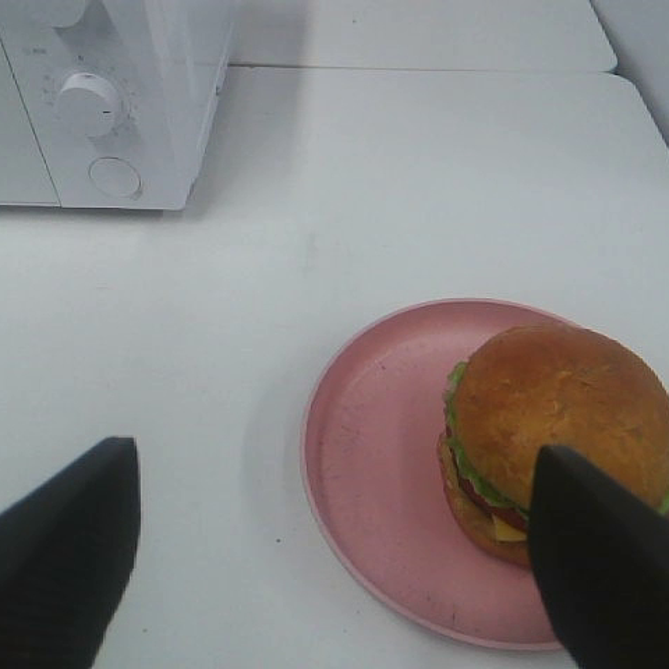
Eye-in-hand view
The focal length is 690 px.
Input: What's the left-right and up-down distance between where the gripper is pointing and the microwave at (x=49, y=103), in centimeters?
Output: Left 18.3 cm, then up 3.4 cm.
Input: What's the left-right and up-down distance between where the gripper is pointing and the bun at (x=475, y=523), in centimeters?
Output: Right 6.8 cm, then down 14.5 cm.
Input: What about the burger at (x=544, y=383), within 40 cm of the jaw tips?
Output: Yes.
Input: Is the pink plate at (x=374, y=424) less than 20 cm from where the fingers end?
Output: No.
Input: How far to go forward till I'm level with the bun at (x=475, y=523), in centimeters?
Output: About 17.6 cm.
